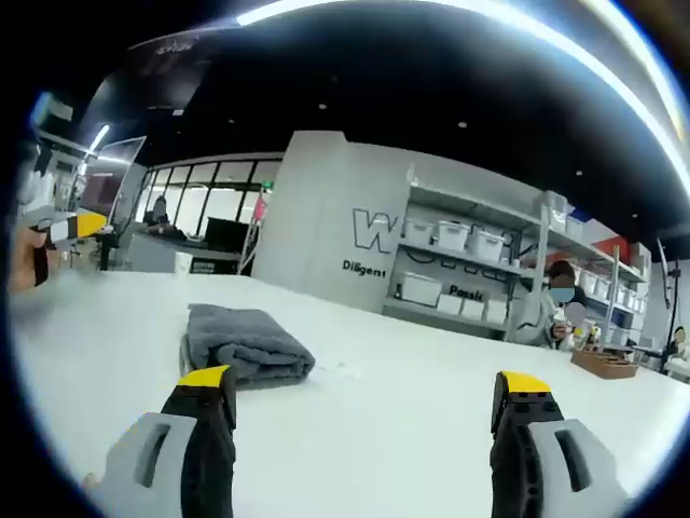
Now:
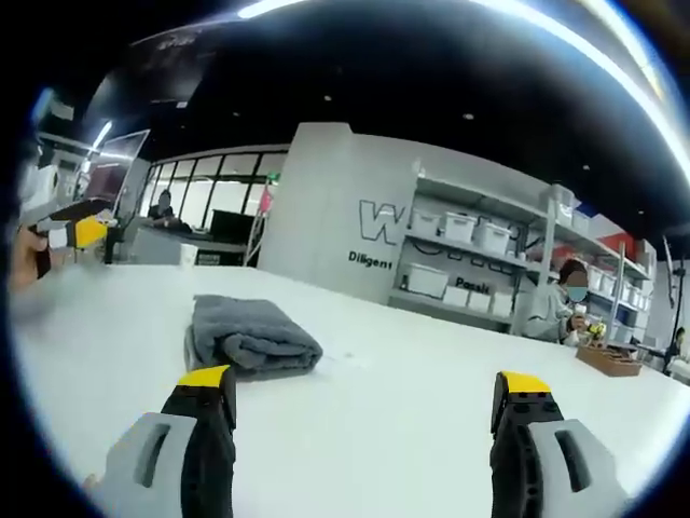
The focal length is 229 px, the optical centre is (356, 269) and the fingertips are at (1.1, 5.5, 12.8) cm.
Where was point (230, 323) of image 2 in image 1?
[223, 333]
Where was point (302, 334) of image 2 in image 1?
[294, 343]
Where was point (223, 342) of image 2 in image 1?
[217, 352]
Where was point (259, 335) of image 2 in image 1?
[252, 344]
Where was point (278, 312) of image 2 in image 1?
[271, 322]
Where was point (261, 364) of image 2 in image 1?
[254, 373]
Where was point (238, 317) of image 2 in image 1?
[232, 327]
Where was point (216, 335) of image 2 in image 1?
[210, 345]
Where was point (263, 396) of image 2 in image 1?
[258, 403]
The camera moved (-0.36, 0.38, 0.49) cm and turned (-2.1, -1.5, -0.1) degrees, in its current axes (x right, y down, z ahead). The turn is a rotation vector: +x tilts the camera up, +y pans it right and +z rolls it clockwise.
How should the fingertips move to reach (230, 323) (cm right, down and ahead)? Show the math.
Match in image 1: (223, 333)
Lens distortion: too large to triangulate
Estimated depth: about 23.2 cm
Right of the camera: about -14.8 cm
Down from the camera: about 6.3 cm
Offset = (right, down, depth) - fingertips = (-14.8, 6.3, 23.2) - (1.1, 5.5, 12.8) = (-15.9, 0.8, 10.4) cm
Between the fingers? no
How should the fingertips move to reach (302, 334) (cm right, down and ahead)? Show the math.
Match in image 1: (294, 343)
Lens distortion: small
Corrected for the turn = (294, 343) rotated by (2.1, 1.5, 0.1) degrees = (301, 333)
Shift in x = 301 - 302 = -1 px, too small to triangulate
Estimated depth: about 28.9 cm
Right of the camera: about -7.2 cm
Down from the camera: about 8.6 cm
Offset = (right, down, depth) - fingertips = (-7.2, 8.6, 28.9) - (1.1, 5.5, 12.8) = (-8.3, 3.1, 16.1) cm
Between the fingers? no
